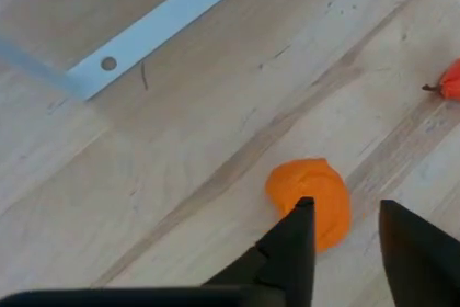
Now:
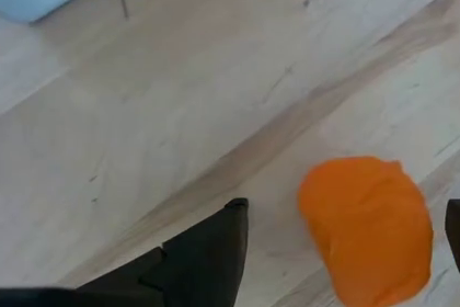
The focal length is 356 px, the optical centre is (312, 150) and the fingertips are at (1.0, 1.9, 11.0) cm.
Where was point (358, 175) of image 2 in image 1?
[302, 171]
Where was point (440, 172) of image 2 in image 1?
[364, 166]
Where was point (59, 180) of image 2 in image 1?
[111, 197]
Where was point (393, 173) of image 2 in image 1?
[323, 167]
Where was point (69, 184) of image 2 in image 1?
[118, 199]
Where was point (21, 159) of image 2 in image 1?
[86, 186]
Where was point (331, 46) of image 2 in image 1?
[280, 91]
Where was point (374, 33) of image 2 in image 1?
[307, 80]
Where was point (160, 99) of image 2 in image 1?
[173, 137]
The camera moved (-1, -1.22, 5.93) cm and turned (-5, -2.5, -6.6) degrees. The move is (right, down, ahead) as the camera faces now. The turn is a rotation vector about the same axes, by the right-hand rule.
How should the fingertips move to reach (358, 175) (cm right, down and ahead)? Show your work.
In image 1: (302, 171)
Lens distortion: small
Without the rotation = (302, 171) rotated by (5, 2.5, 6.6) degrees = (317, 140)
Shift in x = 317 − 358 = -41 px
Pixels from centre = 317 − 312 = 5 px
Depth = (focal length × move right − pixels from centre × move ahead) ÷ shift = (356 × (-1) − 5 × 5.93) ÷ (-41) = (-356 − 29.65) ÷ (-41) = -385.65 ÷ (-41) = 9.4 cm
Right of the camera = (x − centre x) × depth ÷ focal length = (358 − 312) × 9.4 ÷ 356 = 1.2 cm
Down from the camera = (y − centre y) × depth ÷ focal length = (175 − 150) × 9.4 ÷ 356 = 0.7 cm
From the fingertips = (right, down, depth) − fingertips = (1.2, 0.7, 9.4) − (1.0, 1.9, 11.0) = (0.2, -1.2, -1.6) cm
Between the fingers? maybe
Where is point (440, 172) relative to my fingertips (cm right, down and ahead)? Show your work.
In image 1: (364, 166)
Lens distortion: small
Without the rotation = (364, 166) rotated by (5, 2.5, 6.6) degrees = (379, 142)
Shift in x = 379 − 440 = -61 px
Pixels from centre = 379 − 312 = 67 px
Depth = (focal length × move right − pixels from centre × move ahead) ÷ shift = (356 × (-1) − 67 × 5.93) ÷ (-61) = (-356 − 397.31) ÷ (-61) = -753.31 ÷ (-61) = 12.3 cm
Right of the camera = (x − centre x) × depth ÷ focal length = (440 − 312) × 12.3 ÷ 356 = 4.4 cm
Down from the camera = (y − centre y) × depth ÷ focal length = (172 − 150) × 12.3 ÷ 356 = 0.8 cm
From the fingertips = (right, down, depth) − fingertips = (4.4, 0.8, 12.3) − (1.0, 1.9, 11.0) = (3.4, -1.1, 1.3) cm
Between the fingers? no
